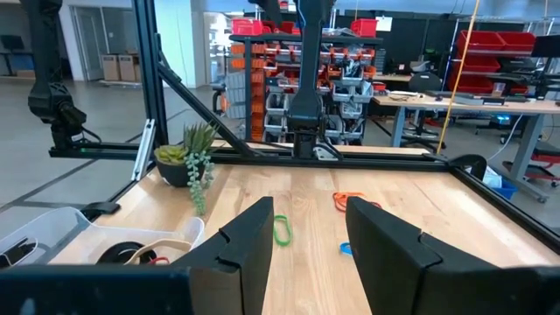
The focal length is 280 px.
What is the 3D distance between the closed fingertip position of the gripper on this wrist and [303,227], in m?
0.36

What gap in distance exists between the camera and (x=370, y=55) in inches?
79.06

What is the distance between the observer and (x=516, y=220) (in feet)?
1.60

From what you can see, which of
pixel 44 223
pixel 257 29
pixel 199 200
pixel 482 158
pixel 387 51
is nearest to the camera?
pixel 44 223

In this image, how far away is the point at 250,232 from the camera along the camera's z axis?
7.5cm

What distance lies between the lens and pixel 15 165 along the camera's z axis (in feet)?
8.25

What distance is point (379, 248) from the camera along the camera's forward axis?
0.08 metres

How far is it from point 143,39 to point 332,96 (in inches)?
65.81

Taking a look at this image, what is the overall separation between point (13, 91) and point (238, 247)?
6.84 m

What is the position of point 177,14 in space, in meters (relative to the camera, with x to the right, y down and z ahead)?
(-1.698, -2.355, 4.586)

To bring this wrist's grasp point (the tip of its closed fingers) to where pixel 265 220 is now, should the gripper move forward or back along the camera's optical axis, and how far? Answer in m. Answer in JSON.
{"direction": "back", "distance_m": 0.025}

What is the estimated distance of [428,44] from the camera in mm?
3576

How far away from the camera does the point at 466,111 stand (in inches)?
82.06

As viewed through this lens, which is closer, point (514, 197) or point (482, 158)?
point (482, 158)

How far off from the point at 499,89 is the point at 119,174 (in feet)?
11.03

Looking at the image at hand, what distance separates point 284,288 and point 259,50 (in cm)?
218.9

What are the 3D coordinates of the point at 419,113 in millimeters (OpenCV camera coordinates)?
(1705, -564, 3483)

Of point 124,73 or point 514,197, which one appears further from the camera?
point 124,73

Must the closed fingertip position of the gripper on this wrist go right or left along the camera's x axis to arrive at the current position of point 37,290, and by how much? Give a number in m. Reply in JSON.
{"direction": "left", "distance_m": 0.041}

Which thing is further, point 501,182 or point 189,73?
point 189,73

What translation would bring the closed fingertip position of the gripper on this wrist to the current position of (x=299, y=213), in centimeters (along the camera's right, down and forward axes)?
(2.1, 7.7, 38.6)

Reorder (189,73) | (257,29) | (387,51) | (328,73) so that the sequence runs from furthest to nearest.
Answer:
(189,73)
(387,51)
(257,29)
(328,73)

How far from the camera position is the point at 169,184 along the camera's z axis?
583mm

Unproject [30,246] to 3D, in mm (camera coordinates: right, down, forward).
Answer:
(-320, 111, 358)

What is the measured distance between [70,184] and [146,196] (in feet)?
7.24

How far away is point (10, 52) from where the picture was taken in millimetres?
4754

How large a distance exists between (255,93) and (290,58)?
470 millimetres
